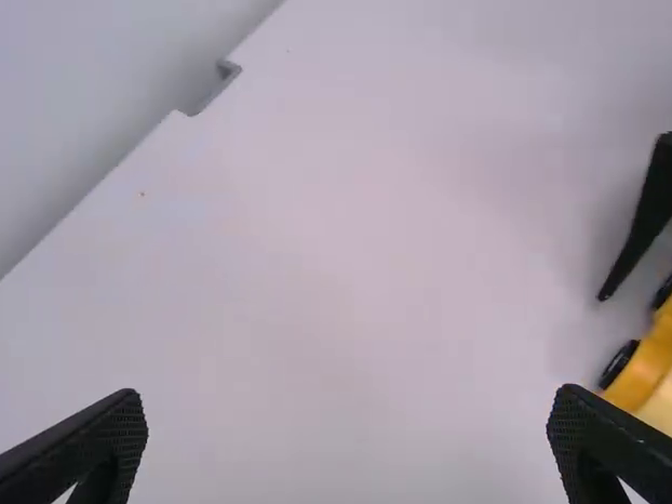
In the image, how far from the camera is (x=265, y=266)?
0.28 meters

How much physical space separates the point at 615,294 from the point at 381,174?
15.4 centimetres

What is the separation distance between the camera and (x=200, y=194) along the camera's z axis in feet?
1.08

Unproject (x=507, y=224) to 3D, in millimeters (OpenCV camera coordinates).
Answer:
(100, -16, 244)

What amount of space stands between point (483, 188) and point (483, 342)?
9.7 centimetres

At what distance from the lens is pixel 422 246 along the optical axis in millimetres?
254

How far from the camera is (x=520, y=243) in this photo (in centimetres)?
23.7

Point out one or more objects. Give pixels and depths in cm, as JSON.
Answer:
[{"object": "wheeled yellow car", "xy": [653, 356], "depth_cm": 16.8}]

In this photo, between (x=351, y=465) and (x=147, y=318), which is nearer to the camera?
(x=351, y=465)

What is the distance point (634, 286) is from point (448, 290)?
0.305 ft

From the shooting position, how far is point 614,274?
0.20 m

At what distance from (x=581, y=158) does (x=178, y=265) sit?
27.3 cm

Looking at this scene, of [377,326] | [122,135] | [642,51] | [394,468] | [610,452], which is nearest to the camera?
[610,452]

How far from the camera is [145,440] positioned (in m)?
0.10

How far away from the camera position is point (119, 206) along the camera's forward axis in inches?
13.81

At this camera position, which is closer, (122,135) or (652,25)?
(652,25)

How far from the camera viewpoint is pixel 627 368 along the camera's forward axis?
0.17 metres

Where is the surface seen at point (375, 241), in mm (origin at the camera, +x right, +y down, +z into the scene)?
(25, -6, 265)
